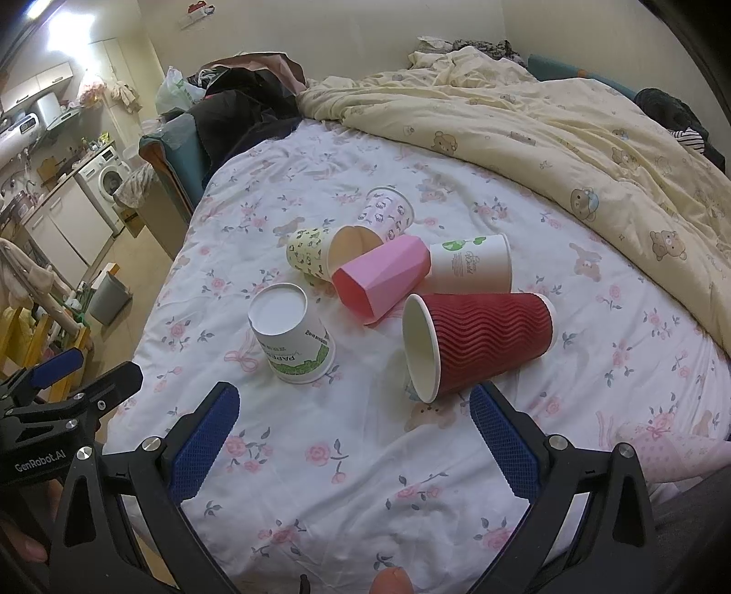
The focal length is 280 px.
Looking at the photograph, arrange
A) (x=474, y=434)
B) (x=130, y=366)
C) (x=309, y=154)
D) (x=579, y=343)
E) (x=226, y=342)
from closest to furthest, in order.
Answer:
(x=130, y=366) → (x=474, y=434) → (x=579, y=343) → (x=226, y=342) → (x=309, y=154)

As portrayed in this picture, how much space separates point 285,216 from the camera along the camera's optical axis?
44.5 centimetres

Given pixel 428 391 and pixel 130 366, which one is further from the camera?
pixel 428 391

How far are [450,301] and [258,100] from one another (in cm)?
117.4

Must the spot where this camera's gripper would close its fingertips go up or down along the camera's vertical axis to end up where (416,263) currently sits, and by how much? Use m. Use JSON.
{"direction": "up", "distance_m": 0.079}

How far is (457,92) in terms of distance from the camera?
2.005ft

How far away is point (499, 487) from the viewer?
0.160 metres

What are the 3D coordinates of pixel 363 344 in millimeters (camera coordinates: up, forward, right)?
(-40, 282, 10)

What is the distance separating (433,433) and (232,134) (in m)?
0.949

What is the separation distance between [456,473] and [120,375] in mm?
230

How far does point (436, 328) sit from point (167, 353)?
32.0 cm

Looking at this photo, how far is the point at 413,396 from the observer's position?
236 mm

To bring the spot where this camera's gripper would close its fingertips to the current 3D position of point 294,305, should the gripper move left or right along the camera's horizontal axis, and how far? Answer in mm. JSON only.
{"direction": "left", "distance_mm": 49}

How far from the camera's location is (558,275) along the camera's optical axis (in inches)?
10.69

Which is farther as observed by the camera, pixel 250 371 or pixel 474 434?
pixel 250 371

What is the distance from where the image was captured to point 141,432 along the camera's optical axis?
220 mm

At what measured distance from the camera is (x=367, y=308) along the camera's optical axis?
0.270 meters

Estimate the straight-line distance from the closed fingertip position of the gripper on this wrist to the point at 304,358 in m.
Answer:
0.120

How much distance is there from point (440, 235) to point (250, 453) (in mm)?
348

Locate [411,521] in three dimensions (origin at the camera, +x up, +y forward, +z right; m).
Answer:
(-0.161, 0.160, 0.042)

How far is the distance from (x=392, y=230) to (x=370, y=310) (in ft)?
0.366

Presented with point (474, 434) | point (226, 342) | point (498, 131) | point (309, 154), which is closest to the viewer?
point (474, 434)

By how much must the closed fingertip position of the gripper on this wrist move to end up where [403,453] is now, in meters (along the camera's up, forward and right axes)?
(-0.081, 0.069, 0.038)

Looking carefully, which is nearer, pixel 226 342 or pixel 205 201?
pixel 226 342

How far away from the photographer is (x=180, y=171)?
1.611 ft

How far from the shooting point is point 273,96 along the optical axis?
2.981ft

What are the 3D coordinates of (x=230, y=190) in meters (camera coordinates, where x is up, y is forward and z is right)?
(0.247, 0.530, -0.266)
